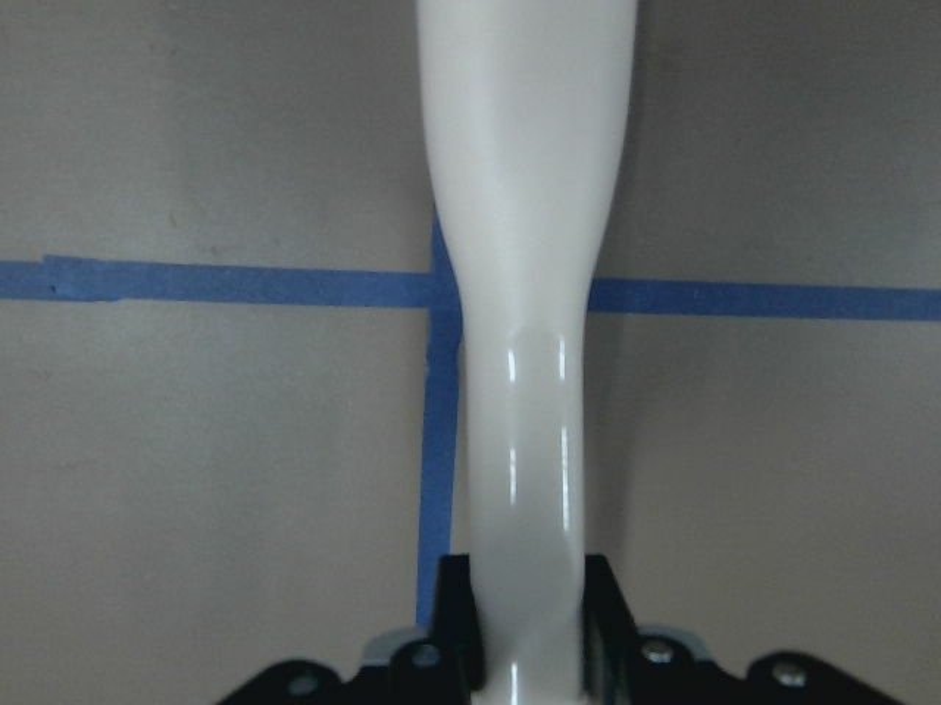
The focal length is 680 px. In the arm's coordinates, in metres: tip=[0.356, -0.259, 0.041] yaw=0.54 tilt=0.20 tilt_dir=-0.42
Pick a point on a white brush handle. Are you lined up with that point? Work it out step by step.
White brush handle: at (524, 77)
Spot straight below the gripper: (525, 603)
Offset right in the image: about -0.003 m
Offset up in the image: about 0.114 m
Image right, in the arm's axes = (cos(yaw), sin(yaw)) = (cos(0.54), sin(0.54)) = (0.858, 0.514)
Image up, in the arm's axes = (-sin(yaw), cos(yaw)) = (-0.514, 0.858)
Move = offset right * image right + offset up * image up = -0.003 * (0.858, 0.514) + 0.114 * (-0.514, 0.858) = (-0.061, 0.096) m
New position = tip + move = (0.356, -0.259) + (-0.061, 0.096) = (0.295, -0.163) m
Distance to move = sqrt((-0.061)^2 + 0.096^2) = 0.114 m
Lined up (within 0.02 m)? 0.114 >= 0.02, so no
